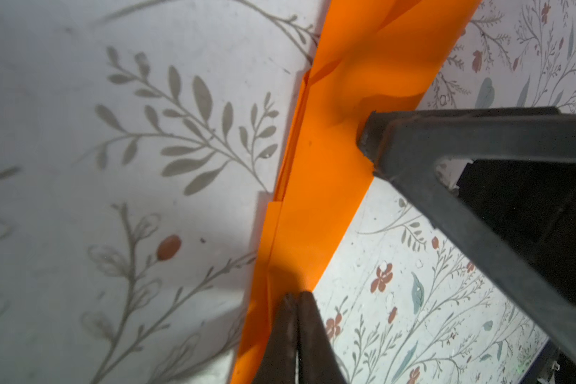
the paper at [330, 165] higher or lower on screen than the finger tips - higher
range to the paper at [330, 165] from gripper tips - 5.4 cm
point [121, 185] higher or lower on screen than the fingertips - higher
